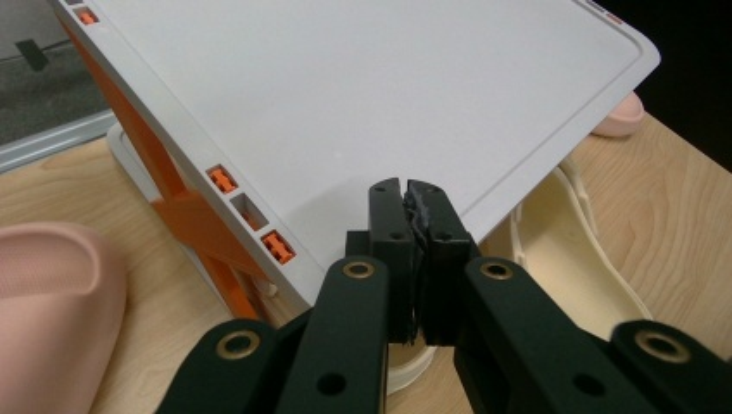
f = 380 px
Let me know whether the spot at (546, 245) is farther from the camera than 20 cm. Reply YES or NO. Answer: YES
Is the camera closer to the spot at (64, 192) than to the spot at (610, 213)? Reply YES or NO. Answer: YES
What's the distance to the spot at (206, 95) from the camera position? (Unit: cm) Answer: around 12.4 cm
Distance between the spot at (287, 76) and the spot at (206, 95) please
(Unit: cm) Answer: around 3.0 cm
